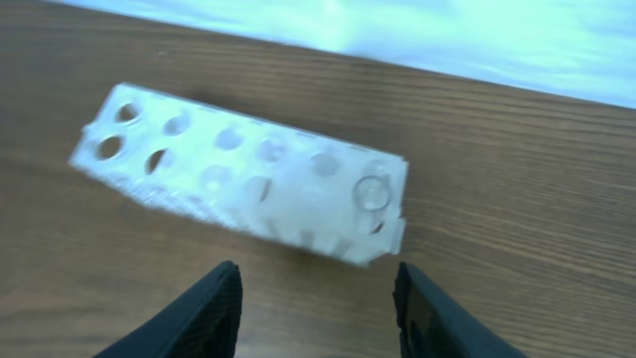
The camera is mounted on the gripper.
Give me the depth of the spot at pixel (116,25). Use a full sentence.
Measured from the camera, the spot at pixel (116,25) is 322 mm away.
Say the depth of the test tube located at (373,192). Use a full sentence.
The distance between the lens and the test tube located at (373,192) is 181 mm.
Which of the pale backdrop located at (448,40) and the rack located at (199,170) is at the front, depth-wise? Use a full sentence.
Comparing the pale backdrop located at (448,40) and the rack located at (199,170), the smaller distance from the camera belongs to the rack.
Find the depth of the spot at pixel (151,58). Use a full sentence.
Judging by eye, the spot at pixel (151,58) is 311 mm from the camera.
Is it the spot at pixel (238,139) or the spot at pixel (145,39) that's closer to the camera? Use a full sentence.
Of the two, the spot at pixel (238,139) and the spot at pixel (145,39), the one nearest the camera is the spot at pixel (238,139).
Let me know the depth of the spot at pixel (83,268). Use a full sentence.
The spot at pixel (83,268) sits 245 mm from the camera.
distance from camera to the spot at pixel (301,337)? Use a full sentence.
In camera coordinates, the spot at pixel (301,337) has a depth of 236 mm.
